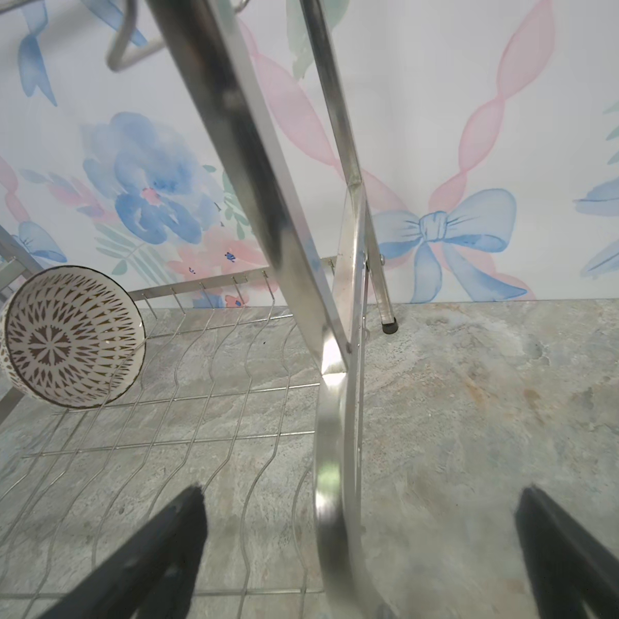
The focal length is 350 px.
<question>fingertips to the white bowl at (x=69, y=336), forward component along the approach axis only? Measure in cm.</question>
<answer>20.4</answer>
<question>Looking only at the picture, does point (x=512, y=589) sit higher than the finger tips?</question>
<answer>no</answer>
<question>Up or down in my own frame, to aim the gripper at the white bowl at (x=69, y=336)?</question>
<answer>down</answer>
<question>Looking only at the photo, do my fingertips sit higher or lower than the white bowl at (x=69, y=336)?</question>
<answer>lower</answer>
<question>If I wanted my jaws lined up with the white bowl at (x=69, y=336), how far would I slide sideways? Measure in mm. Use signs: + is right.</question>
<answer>-252</answer>
